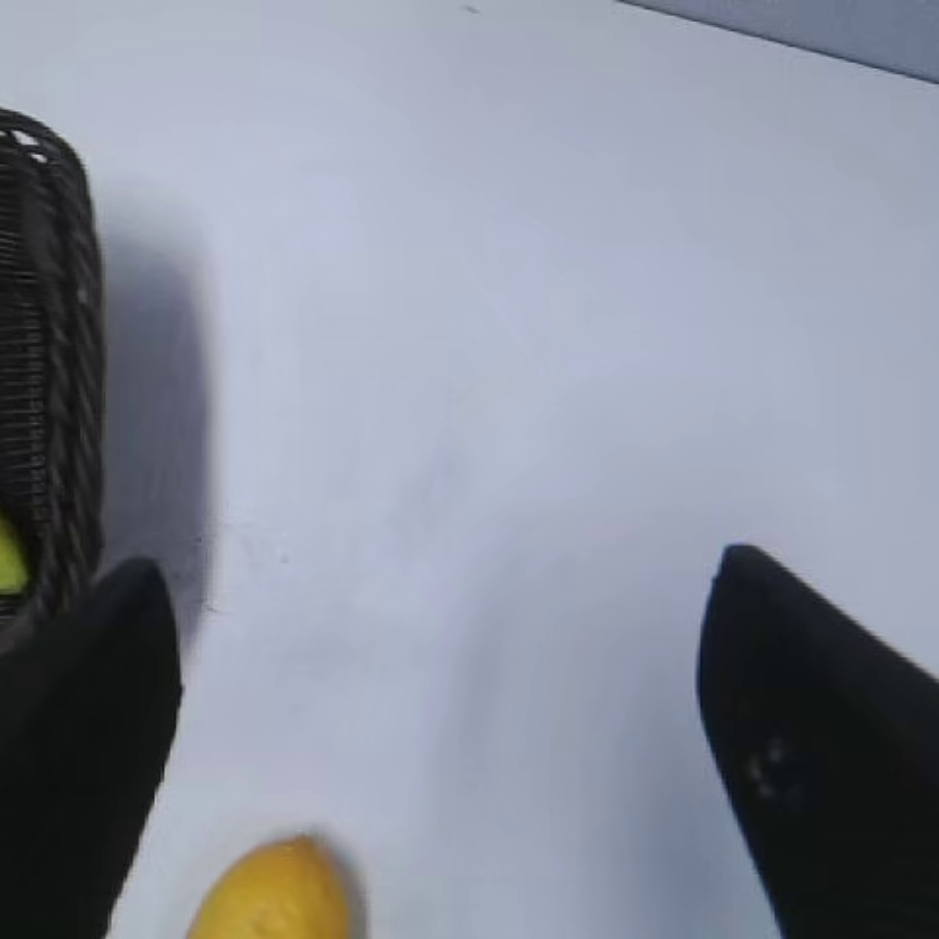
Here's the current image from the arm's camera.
Along the hand's own axes, what displacement gets it to the lemon seen at column 284, row 891, in cm? left by 5.6 / down by 21.8 / forward by 14.9
